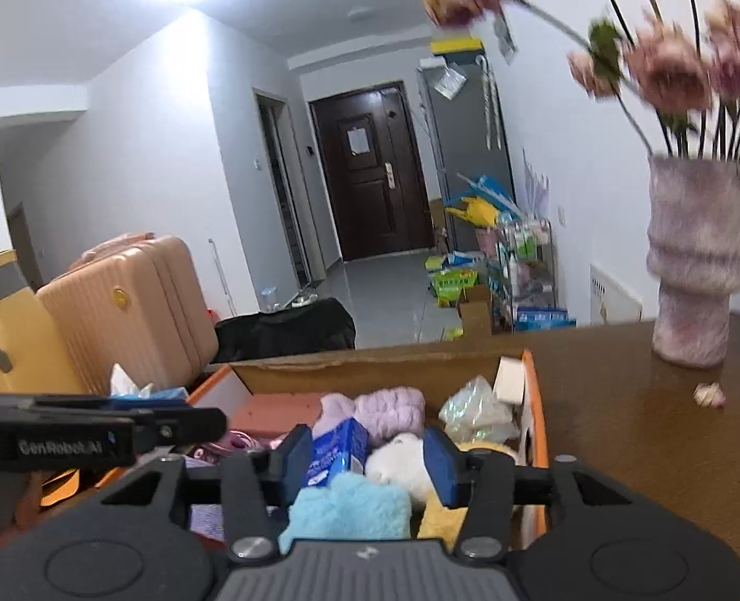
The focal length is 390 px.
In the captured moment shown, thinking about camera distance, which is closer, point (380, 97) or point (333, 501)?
point (333, 501)

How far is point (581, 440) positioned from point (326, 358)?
37.3cm

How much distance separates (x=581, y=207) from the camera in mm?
1282

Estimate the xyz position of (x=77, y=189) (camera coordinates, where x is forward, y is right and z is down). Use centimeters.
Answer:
(277.2, -272.3, -113.1)

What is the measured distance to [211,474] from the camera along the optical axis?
0.083 meters

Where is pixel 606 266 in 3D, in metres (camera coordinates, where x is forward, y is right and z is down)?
(1.115, 0.780, -0.131)

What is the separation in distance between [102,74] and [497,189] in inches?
135.52

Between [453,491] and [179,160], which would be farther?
[179,160]

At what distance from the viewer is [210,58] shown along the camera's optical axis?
238.6cm

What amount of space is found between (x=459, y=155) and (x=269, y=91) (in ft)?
6.783

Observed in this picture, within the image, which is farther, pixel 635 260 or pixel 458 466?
pixel 635 260

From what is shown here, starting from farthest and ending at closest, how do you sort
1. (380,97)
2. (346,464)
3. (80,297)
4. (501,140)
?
1. (380,97)
2. (501,140)
3. (80,297)
4. (346,464)

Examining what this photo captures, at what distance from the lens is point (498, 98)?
8.092ft

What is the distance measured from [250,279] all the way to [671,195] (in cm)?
274.4

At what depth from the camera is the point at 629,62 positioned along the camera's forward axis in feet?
0.641

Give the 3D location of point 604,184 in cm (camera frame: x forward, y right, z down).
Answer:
(102.2, 73.1, -38.4)

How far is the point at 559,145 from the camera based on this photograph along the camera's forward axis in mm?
1395

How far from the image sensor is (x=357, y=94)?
4214 millimetres

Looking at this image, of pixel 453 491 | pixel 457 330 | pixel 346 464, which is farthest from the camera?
pixel 457 330

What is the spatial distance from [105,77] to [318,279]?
3.053m

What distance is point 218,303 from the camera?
2.884 meters

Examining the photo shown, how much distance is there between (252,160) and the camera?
3001mm

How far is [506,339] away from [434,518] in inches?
13.77
